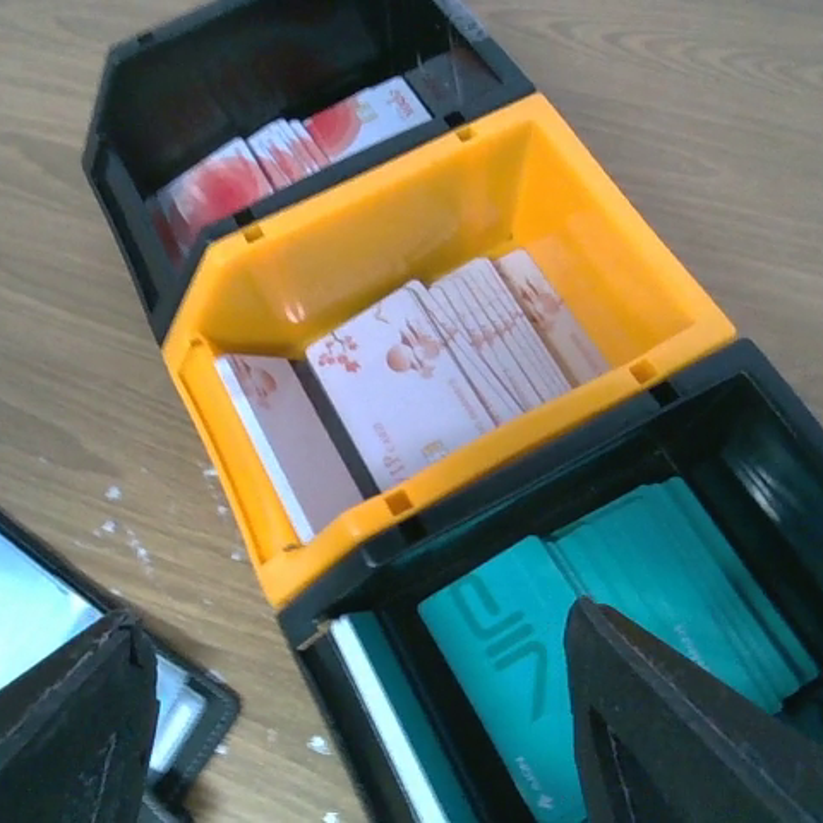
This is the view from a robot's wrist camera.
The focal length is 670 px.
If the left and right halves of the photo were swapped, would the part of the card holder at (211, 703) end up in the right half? Yes.
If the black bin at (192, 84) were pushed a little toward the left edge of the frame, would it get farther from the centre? Yes.
